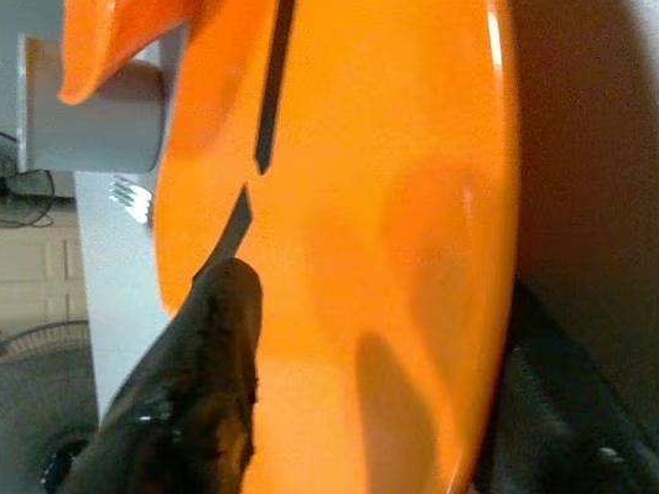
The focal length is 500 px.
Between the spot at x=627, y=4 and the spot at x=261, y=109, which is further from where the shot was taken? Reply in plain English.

The spot at x=261, y=109 is the more distant one.

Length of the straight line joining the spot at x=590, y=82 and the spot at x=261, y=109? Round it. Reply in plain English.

Roughly 14 centimeters.

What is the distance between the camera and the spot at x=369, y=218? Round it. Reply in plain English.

The camera is 12 centimeters from the spot at x=369, y=218.

